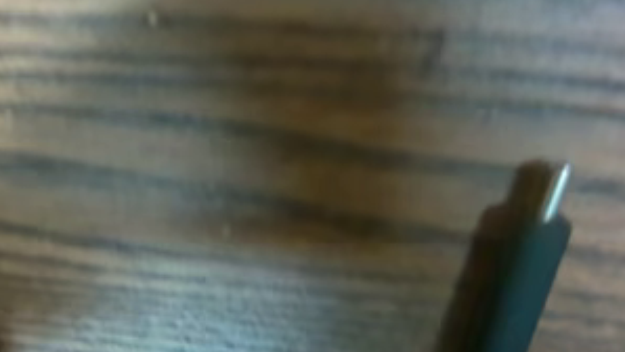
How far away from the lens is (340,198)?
98mm

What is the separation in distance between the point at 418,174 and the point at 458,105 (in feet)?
0.034

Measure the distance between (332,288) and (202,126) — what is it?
1.18 inches

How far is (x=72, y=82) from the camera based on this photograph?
9.5cm

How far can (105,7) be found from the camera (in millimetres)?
93

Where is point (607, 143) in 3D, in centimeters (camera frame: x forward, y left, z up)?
(9.6, -3.6, 0.4)

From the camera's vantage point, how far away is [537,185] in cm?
9.8

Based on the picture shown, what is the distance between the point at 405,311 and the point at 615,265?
2.7 centimetres

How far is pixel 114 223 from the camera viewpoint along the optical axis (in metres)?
0.099

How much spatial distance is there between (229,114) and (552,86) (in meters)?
0.041

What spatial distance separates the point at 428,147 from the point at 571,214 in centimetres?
2.0

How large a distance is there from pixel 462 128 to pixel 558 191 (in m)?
0.015

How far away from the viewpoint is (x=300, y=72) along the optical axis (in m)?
0.095

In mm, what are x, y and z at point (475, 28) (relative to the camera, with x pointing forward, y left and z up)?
(93, -20, 19)

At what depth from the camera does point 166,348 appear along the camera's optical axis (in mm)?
103

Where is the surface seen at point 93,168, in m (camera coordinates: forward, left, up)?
(0.097, 0.032, 0.001)

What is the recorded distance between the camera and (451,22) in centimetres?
9.3

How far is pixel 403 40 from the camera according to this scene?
94 mm
